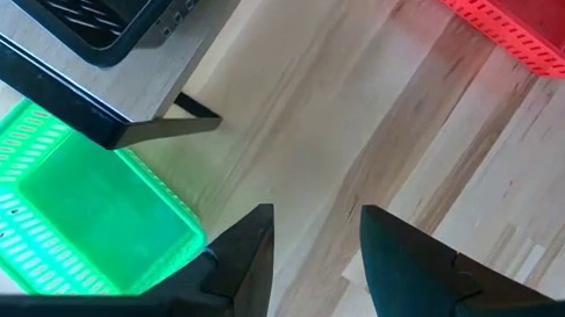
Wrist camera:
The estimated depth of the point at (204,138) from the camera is 0.31m.
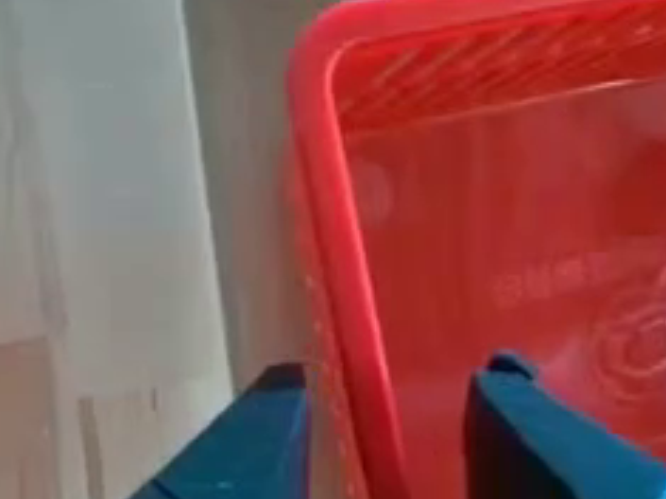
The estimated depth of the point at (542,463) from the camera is 0.08m.
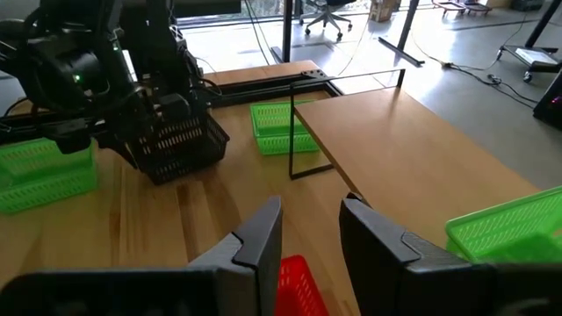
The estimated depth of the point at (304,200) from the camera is 0.49m.
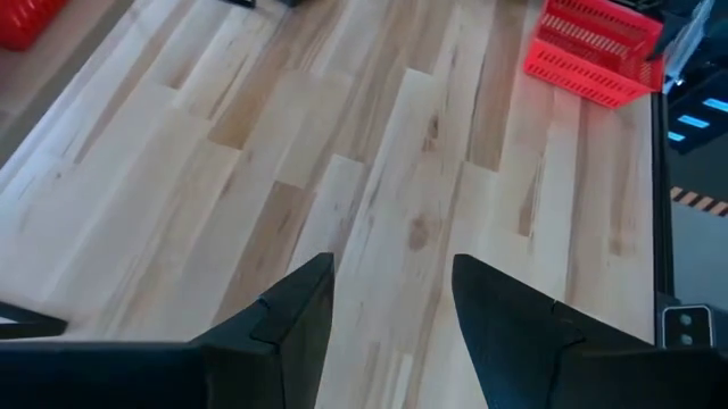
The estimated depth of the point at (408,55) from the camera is 0.45m.
